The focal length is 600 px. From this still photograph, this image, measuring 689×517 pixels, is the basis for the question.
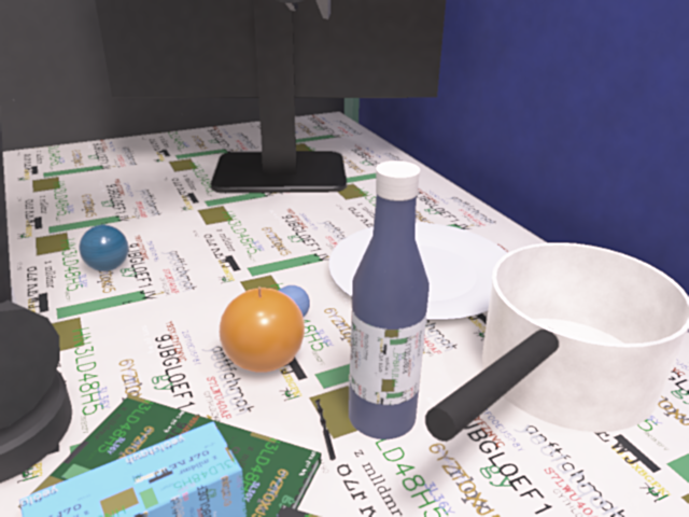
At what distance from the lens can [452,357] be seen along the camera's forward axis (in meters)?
0.604

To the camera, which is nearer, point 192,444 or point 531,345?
point 192,444

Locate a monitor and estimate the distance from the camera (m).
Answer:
(273, 69), 0.907 m

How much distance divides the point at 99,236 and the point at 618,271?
57.3 cm

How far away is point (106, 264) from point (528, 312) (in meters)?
0.487

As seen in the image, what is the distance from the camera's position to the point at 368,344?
463 millimetres

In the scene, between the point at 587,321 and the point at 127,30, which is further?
the point at 127,30

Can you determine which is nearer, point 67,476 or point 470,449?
point 67,476

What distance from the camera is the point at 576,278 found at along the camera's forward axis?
628 mm

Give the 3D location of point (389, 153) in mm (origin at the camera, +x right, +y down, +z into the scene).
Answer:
(83, -195, 1116)

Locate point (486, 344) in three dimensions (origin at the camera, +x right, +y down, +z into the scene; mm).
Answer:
(136, 83, 579)

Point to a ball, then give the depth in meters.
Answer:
(103, 248), 0.702 meters

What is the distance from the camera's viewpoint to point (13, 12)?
1.003 meters

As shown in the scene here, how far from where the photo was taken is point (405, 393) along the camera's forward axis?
0.486 m

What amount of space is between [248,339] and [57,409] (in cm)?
16.3

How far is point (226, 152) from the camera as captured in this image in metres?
1.079

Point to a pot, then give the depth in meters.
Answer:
(574, 365), 0.488 meters

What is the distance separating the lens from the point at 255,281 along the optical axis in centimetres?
72.1

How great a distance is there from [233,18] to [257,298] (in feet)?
1.724

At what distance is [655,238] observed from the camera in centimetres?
72.8
